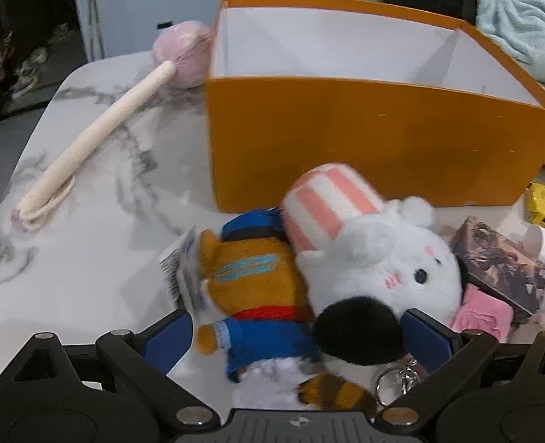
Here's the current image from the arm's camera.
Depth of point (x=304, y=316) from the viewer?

~173 millimetres

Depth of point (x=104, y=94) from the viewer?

~397 millimetres

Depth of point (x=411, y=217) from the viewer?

~168 millimetres

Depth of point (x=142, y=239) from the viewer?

~258 millimetres

